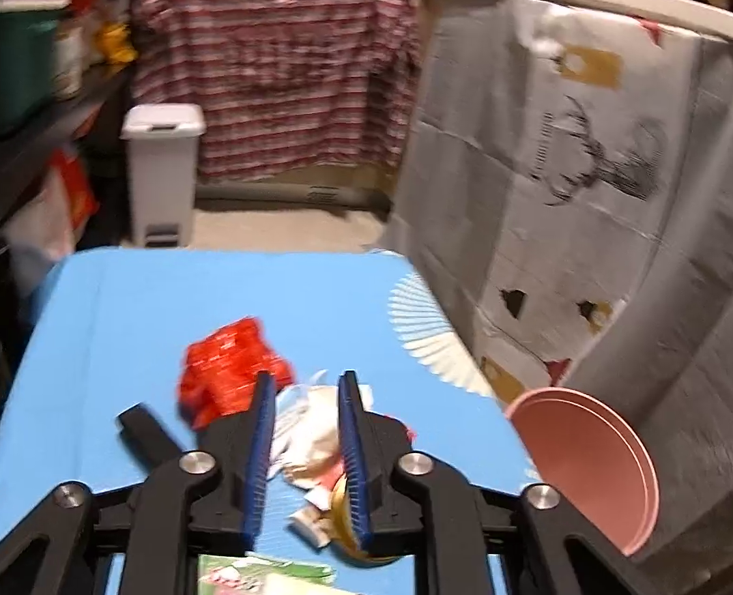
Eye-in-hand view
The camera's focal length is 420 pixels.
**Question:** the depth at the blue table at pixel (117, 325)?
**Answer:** About 14.4 inches

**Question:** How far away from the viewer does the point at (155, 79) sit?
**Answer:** About 35.9 inches

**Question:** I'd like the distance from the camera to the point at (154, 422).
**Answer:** About 10.6 inches

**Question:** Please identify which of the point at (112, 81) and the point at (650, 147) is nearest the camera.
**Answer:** The point at (650, 147)

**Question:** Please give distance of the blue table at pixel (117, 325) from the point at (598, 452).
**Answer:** About 24.7 inches

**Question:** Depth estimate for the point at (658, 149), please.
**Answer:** About 18.5 inches

